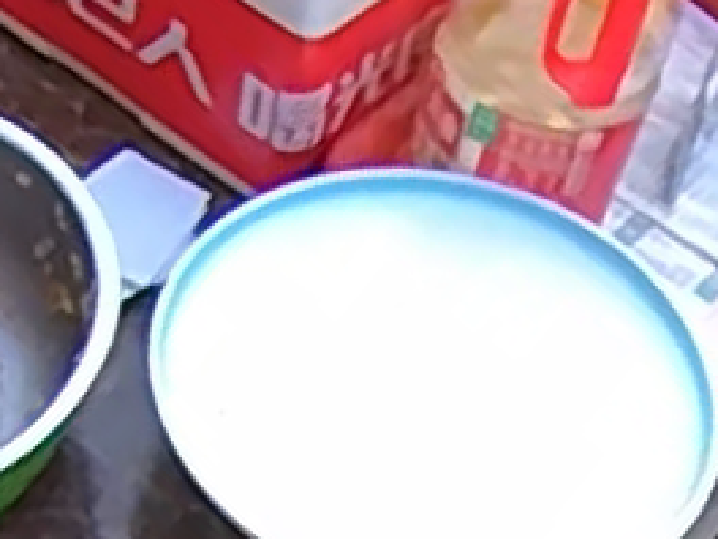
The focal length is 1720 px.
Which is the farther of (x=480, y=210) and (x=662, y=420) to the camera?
(x=480, y=210)

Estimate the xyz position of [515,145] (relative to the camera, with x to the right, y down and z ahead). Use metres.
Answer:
(0.078, -0.063, 0.885)

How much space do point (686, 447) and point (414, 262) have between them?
0.161 meters

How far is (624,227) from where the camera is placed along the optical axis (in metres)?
1.003

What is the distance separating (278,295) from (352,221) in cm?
6.1

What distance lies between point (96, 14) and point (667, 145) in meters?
0.349

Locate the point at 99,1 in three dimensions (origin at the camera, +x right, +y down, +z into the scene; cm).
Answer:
(-14.6, -15.2, 96.2)

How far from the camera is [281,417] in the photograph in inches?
31.85

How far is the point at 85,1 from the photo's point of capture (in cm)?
96.6

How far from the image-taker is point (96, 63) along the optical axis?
98.9 cm

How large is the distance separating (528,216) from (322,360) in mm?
137

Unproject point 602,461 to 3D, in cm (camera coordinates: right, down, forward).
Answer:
(10.8, 8.5, 78.8)

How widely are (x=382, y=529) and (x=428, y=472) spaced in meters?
0.036

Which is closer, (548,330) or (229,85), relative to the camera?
(548,330)

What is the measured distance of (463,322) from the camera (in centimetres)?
83.8

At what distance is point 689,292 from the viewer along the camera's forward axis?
977 millimetres

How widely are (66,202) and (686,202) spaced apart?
401 mm

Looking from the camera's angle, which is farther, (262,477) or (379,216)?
(379,216)

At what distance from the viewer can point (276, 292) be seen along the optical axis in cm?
84.0

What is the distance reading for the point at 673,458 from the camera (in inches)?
30.94

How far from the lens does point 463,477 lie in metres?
0.791
